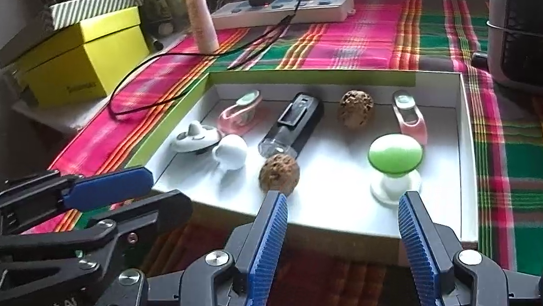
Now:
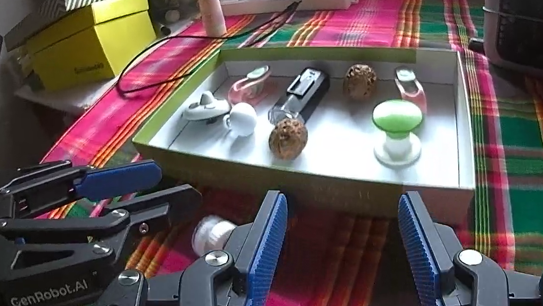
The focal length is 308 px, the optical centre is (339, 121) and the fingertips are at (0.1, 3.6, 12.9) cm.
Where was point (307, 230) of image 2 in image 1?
[299, 277]
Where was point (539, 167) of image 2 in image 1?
out of view
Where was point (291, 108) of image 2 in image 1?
[282, 140]
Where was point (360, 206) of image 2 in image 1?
[354, 252]
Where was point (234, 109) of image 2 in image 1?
[223, 140]
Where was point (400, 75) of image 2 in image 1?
[398, 101]
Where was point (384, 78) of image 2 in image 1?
[381, 102]
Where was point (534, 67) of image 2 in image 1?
[542, 86]
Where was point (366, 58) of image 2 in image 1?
[362, 81]
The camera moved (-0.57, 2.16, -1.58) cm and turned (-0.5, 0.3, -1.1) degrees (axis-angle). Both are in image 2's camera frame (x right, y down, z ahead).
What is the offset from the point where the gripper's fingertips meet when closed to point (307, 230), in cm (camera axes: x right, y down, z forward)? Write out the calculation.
Same point in image 1: (299, 277)
Lens distortion: too large to triangulate
Depth ≈ 17.4 cm
Right of the camera ≈ -1.9 cm
Down from the camera ≈ 6.4 cm
From the fingertips = (right, down, depth) - fingertips = (-1.9, 6.4, 17.4) - (0.1, 3.6, 12.9) = (-2.0, 2.8, 4.5) cm
Is that point where the fingertips would close? no
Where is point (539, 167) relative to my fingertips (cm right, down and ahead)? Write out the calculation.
Same point in image 1: out of view, so can't triangulate
Depth ≈ 18.4 cm
Right of the camera ≈ 14.2 cm
Down from the camera ≈ 3.3 cm
From the fingertips = (right, down, depth) - fingertips = (14.2, 3.3, 18.4) - (0.1, 3.6, 12.9) = (14.1, -0.3, 5.5) cm
Is that point where the fingertips would close? no
